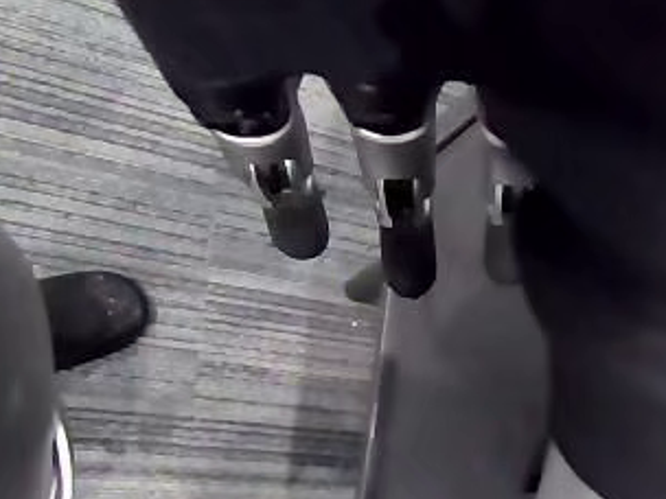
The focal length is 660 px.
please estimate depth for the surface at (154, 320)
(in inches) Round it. The surface at (154, 320) sits 24 inches from the camera.
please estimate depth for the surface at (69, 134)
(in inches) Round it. The surface at (69, 134) sits 25 inches from the camera.
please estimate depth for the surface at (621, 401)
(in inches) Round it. The surface at (621, 401) sits 3 inches from the camera.
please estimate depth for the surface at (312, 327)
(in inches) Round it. The surface at (312, 327) sits 25 inches from the camera.
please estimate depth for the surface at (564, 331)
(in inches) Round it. The surface at (564, 331) sits 3 inches from the camera.
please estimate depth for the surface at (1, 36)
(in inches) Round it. The surface at (1, 36) sits 25 inches from the camera.
